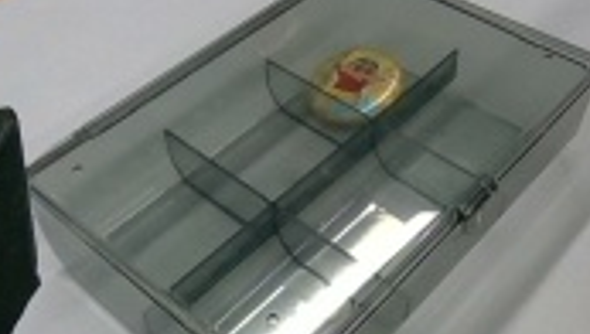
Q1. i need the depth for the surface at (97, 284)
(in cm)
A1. Approx. 25.8 cm.

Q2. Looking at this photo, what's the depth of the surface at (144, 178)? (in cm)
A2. Approx. 30.1 cm.

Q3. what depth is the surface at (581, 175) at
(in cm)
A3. Approx. 31.0 cm.

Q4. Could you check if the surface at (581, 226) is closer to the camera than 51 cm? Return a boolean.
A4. True

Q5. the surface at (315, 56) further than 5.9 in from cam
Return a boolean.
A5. True

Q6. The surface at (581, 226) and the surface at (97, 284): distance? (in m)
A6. Approx. 0.186 m.

